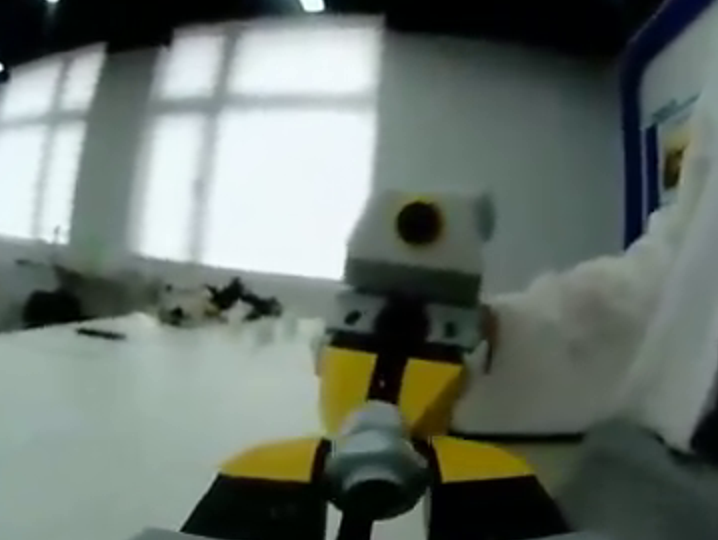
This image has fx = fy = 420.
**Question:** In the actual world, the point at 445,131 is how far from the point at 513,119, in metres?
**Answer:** They're about 0.443 m apart.

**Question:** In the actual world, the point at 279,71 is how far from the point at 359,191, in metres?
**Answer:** They're about 0.976 m apart.

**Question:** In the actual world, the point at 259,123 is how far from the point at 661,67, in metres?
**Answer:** They're about 2.501 m apart.

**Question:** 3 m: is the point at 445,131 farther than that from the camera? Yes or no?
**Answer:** No.

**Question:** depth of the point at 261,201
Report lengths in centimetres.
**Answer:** Depth: 253.8 cm.

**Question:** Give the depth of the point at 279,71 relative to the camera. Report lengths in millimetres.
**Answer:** Approximately 2504 mm.

